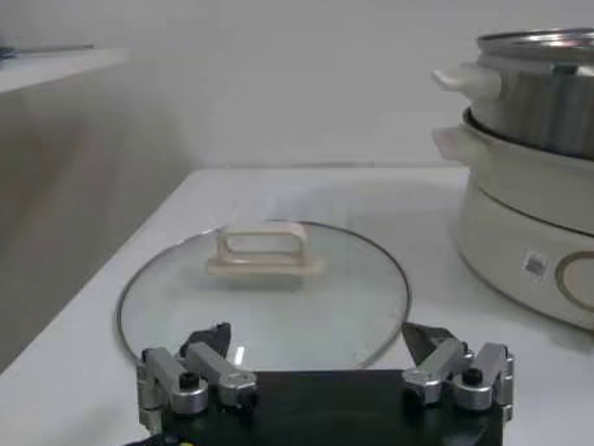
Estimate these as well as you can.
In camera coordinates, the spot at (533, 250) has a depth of 0.352 meters.
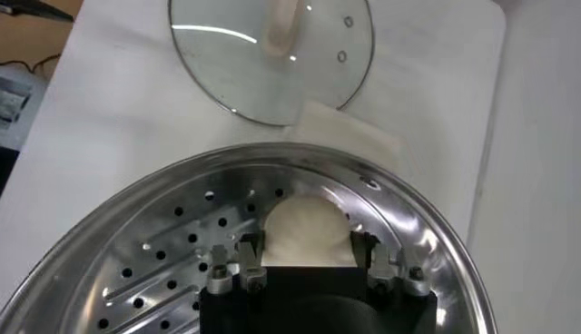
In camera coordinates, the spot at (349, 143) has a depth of 0.415 meters.
